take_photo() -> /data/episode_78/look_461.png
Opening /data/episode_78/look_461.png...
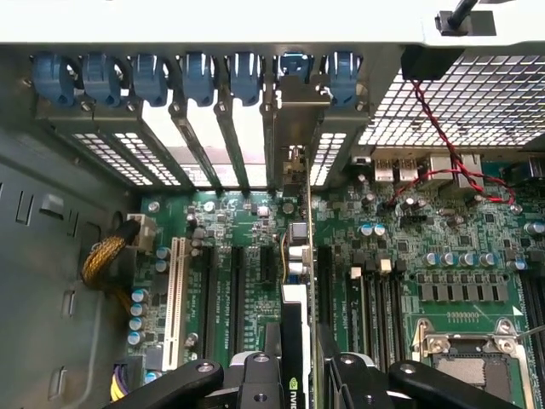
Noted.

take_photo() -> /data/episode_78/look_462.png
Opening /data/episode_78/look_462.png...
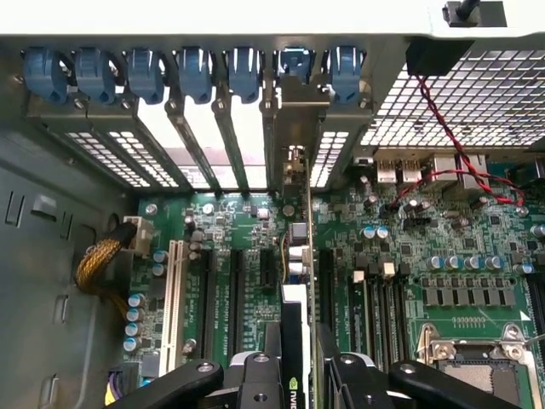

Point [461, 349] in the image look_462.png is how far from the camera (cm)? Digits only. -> 21.7
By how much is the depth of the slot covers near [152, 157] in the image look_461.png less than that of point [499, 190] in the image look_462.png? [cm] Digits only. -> 5.3
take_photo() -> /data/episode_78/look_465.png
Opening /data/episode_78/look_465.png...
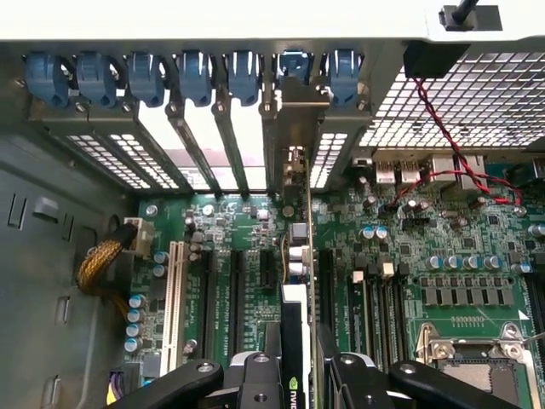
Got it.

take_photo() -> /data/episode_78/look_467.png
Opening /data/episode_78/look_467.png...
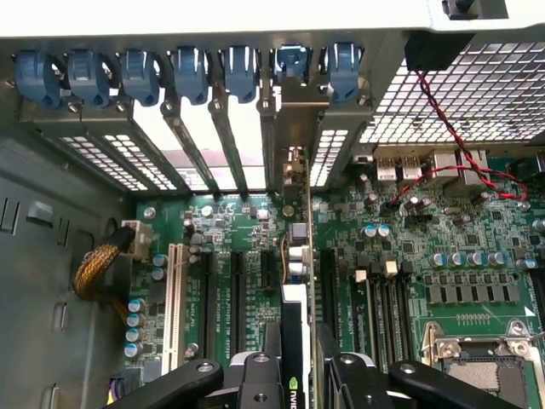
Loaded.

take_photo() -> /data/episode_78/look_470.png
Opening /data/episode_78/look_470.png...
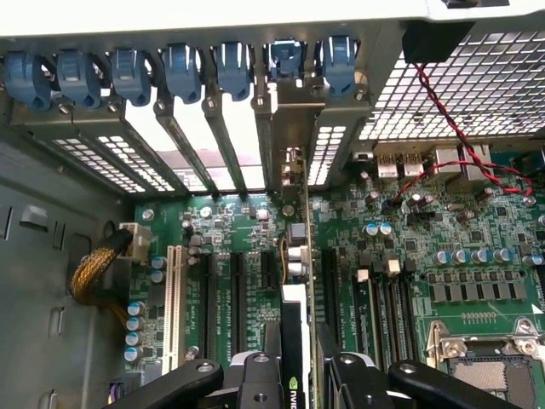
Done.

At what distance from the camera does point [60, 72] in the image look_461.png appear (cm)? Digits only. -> 13.5
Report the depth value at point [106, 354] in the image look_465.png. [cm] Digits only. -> 21.0
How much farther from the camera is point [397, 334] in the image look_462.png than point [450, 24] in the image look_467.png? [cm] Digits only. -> 11.8
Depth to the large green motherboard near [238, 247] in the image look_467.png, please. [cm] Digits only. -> 23.6
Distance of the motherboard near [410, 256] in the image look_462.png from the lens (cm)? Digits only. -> 23.5
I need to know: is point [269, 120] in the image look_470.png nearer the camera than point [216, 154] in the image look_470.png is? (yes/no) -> Yes
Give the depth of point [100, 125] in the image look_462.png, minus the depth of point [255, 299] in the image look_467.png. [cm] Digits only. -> -7.7
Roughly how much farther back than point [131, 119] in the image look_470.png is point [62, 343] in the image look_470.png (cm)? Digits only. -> 2.6
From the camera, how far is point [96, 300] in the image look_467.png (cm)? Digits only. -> 19.3
